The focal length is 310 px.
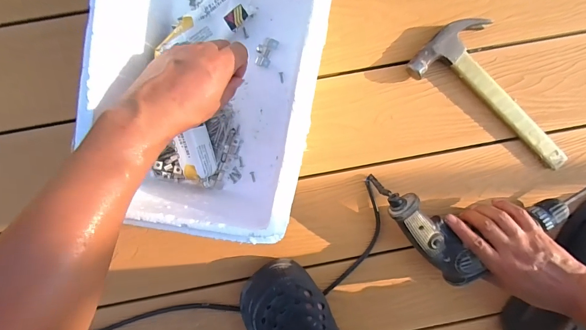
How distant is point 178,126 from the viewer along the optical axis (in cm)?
29.3

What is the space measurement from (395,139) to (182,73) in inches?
13.08

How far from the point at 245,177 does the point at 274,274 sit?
0.485 feet

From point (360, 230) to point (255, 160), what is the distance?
7.95 inches

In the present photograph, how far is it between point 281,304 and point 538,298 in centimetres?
33.7

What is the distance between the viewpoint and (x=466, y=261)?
0.444 metres

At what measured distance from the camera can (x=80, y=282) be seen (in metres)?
0.234

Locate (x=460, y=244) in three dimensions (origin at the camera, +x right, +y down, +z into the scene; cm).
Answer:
(24.4, 11.5, 44.6)

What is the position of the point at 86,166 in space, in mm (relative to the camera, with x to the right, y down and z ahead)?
(-166, 1, 247)

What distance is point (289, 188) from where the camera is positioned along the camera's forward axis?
0.321 meters

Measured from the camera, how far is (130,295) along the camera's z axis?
1.673ft

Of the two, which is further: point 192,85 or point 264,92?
point 264,92

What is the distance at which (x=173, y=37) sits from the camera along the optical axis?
37.3 centimetres

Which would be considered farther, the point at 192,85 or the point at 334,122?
the point at 334,122

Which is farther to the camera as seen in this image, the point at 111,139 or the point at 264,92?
the point at 264,92

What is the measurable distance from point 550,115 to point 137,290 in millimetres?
729

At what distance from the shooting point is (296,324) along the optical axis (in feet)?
1.442

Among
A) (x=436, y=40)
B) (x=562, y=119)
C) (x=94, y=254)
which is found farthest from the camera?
(x=562, y=119)

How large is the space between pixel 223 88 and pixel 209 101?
0.87 inches

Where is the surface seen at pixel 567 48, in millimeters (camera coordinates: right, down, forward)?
(430, -183, 482)

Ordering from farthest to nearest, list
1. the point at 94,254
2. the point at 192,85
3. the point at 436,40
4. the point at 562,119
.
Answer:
the point at 562,119 → the point at 436,40 → the point at 192,85 → the point at 94,254

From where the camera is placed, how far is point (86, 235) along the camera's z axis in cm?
23.7

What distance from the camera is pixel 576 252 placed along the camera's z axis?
0.471 metres
